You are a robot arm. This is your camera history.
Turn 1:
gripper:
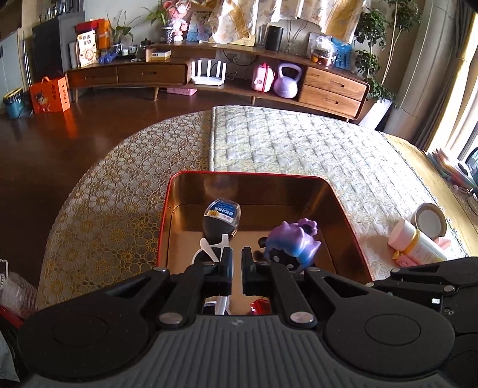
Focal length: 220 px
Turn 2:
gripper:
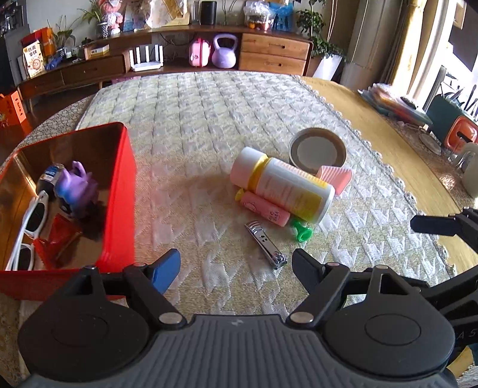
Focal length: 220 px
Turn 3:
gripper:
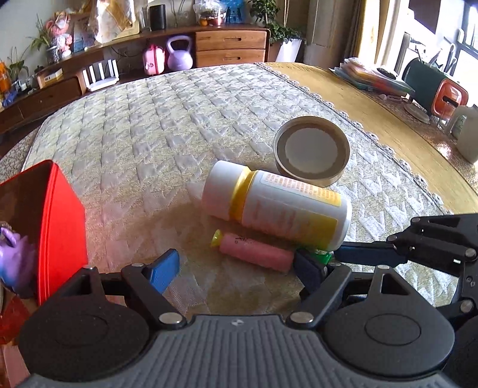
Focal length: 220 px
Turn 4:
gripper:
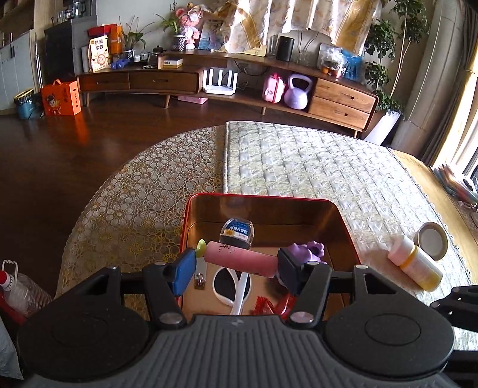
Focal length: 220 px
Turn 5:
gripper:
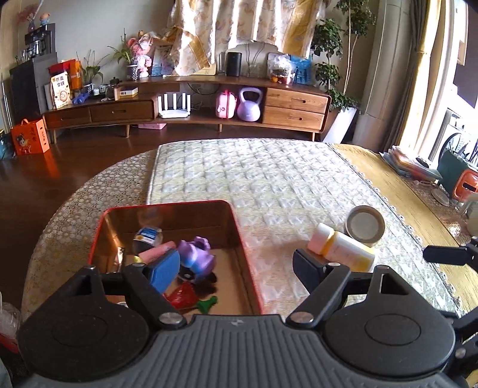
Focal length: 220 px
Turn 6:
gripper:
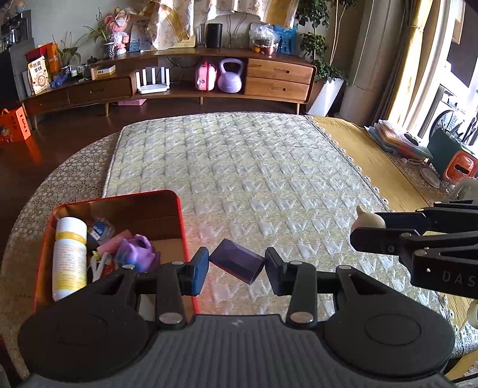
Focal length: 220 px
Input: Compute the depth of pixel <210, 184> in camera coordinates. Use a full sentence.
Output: Seen from the camera, pixel <210, 184> lies at a depth of 376 mm.
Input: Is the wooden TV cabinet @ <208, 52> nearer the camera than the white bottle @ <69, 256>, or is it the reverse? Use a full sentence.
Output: Looking at the wooden TV cabinet @ <208, 52> and the white bottle @ <69, 256>, the camera sits closer to the white bottle.
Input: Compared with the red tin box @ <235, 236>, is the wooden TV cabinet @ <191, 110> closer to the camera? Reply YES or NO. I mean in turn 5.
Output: NO
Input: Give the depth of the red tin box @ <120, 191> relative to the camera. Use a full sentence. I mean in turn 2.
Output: The z-distance from the camera to the red tin box @ <120, 191> is 175 mm.
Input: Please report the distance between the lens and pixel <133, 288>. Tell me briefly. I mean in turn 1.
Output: The camera sees pixel <133, 288> at a depth of 79 mm.
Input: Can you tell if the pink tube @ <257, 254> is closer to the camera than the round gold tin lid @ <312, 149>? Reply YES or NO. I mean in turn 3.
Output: YES
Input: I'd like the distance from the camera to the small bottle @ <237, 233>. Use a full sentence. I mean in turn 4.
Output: In camera coordinates, the small bottle @ <237, 233> has a depth of 261 mm.
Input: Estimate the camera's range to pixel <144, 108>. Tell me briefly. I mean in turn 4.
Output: Measured from the camera, pixel <144, 108> is 1637 mm away.
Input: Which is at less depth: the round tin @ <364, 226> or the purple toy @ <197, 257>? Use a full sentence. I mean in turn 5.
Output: Out of the round tin @ <364, 226> and the purple toy @ <197, 257>, closest to the camera is the purple toy.
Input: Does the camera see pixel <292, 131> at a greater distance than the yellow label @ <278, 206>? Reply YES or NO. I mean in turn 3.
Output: YES
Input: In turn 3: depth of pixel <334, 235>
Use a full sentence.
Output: Relative to the camera, pixel <334, 235> sits at a depth of 139 mm.
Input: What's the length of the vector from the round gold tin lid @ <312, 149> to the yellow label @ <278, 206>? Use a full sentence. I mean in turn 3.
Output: In the real scene, the round gold tin lid @ <312, 149> and the yellow label @ <278, 206> are separated by 91 mm, point to point.
